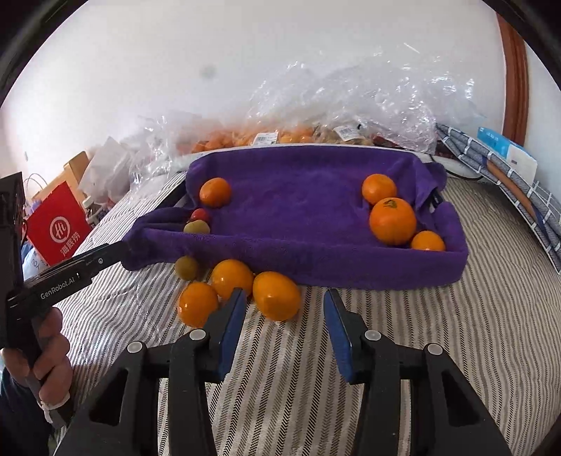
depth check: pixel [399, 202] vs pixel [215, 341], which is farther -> pixel [399, 202]
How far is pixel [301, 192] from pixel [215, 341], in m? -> approx. 0.219m
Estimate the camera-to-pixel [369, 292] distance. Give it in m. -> approx. 0.158m
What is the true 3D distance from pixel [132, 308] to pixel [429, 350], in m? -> approx. 0.238m
